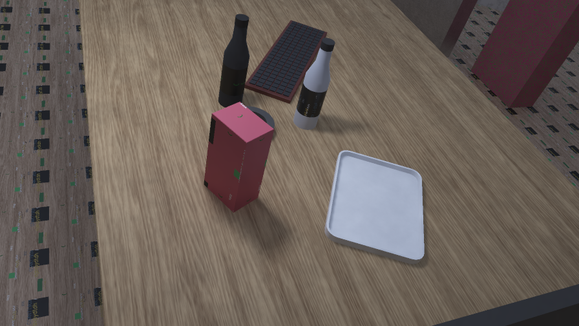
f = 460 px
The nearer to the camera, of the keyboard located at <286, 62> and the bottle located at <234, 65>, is the bottle.
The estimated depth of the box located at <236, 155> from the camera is 813 millimetres.
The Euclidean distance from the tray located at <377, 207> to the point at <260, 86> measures 455 millimetres.
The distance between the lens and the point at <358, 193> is 1011 millimetres.
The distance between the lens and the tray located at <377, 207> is 991 millimetres.
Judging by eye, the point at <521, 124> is 2656 millimetres from the camera.
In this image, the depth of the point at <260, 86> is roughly 1206 millimetres.
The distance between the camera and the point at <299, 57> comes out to 1354 millimetres.
